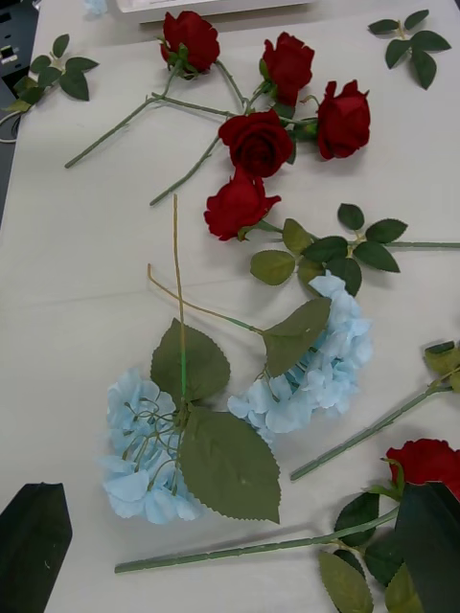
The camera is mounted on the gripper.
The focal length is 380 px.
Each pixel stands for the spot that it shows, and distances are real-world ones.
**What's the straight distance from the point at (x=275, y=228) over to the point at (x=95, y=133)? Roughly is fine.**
34 cm or so.

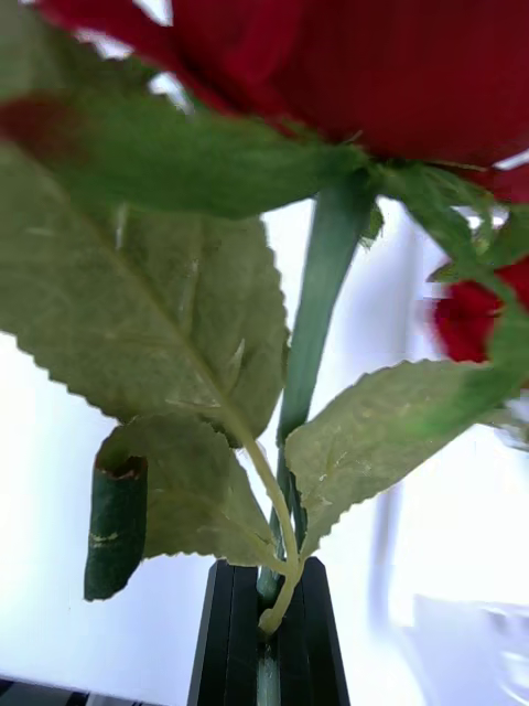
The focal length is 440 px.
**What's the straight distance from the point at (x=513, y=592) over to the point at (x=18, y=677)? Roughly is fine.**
53 cm or so.

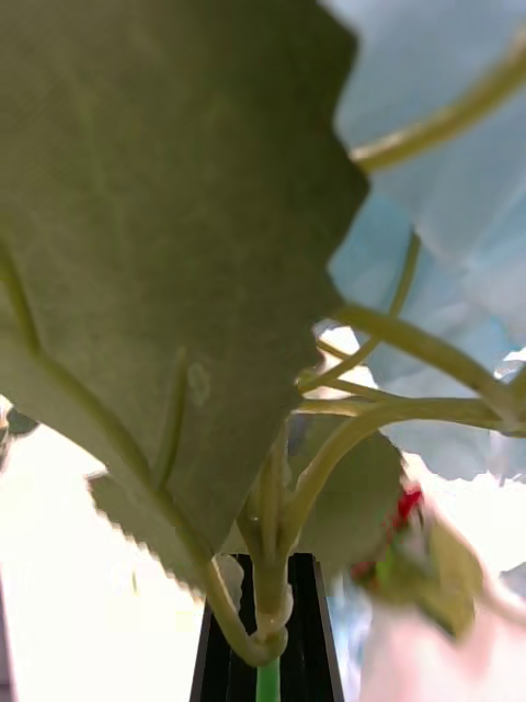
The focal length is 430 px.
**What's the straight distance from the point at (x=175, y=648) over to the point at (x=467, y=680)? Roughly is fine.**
26 cm or so.

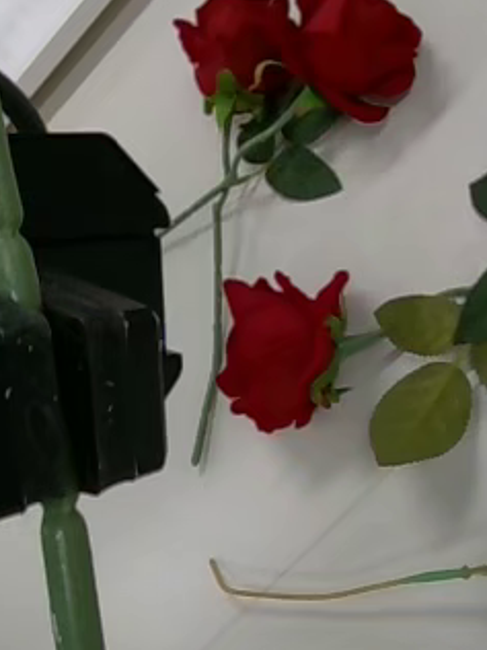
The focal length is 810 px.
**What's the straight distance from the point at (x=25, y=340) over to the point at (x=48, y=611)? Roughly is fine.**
50 cm or so.

